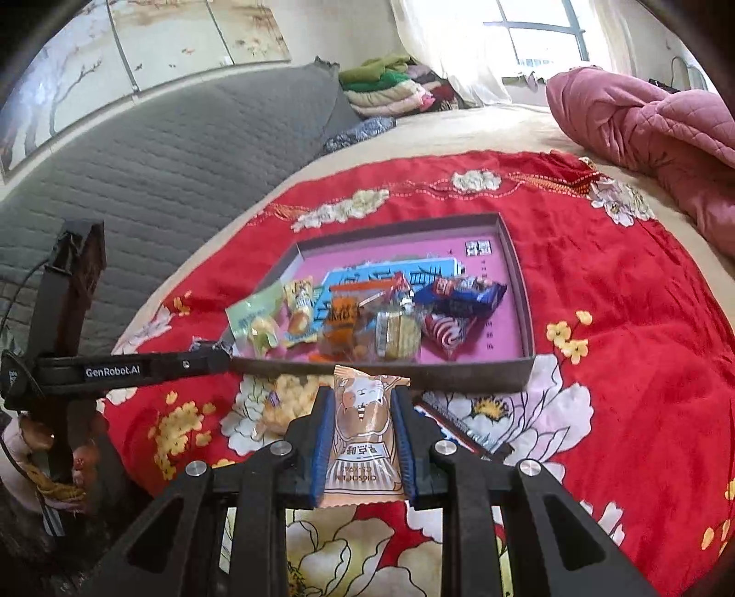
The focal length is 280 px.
further back: the spot at <446, 170> or the spot at <184, 255> = The spot at <184, 255>.
distance from the spot at <541, 394> to the spot at <446, 170> = 50.3 cm.
spatial distance the spot at <308, 83> to the spot at <248, 432> = 169.3 cm.
the spot at <282, 342> or the spot at <248, 432> in front = The spot at <248, 432>.
